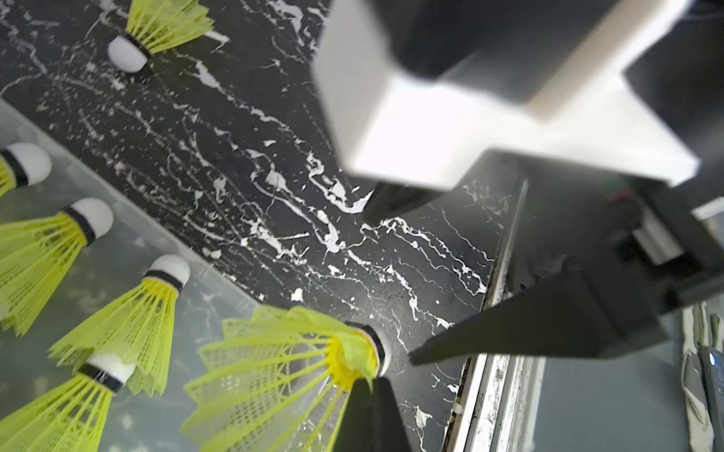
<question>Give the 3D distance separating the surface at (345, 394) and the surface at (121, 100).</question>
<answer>~28.6 cm</answer>
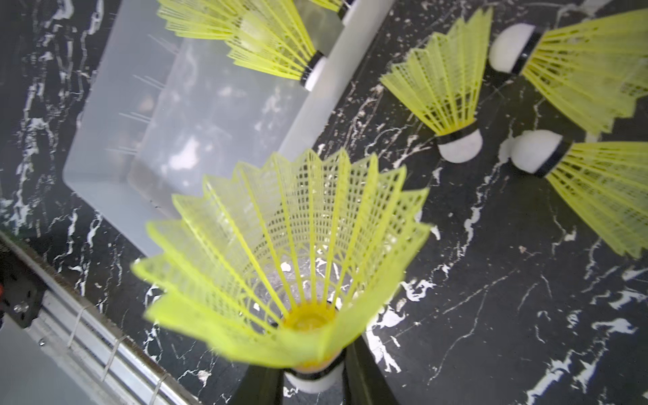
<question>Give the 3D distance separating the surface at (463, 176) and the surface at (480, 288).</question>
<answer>~8.3 cm</answer>
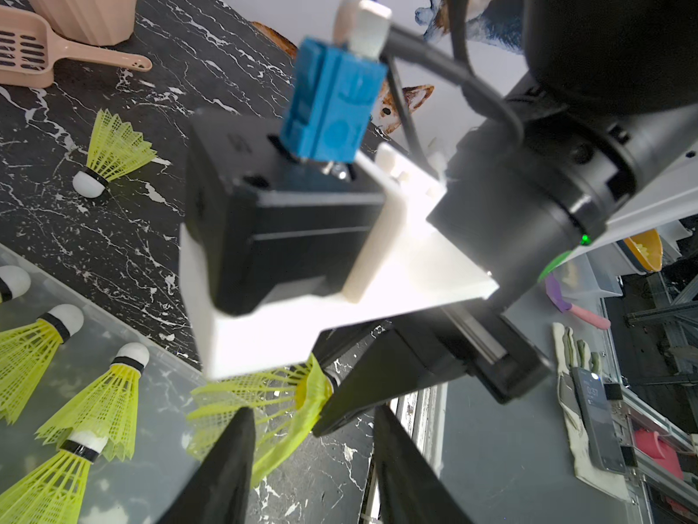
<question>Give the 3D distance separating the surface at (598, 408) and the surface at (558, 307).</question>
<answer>~18.2 cm</answer>
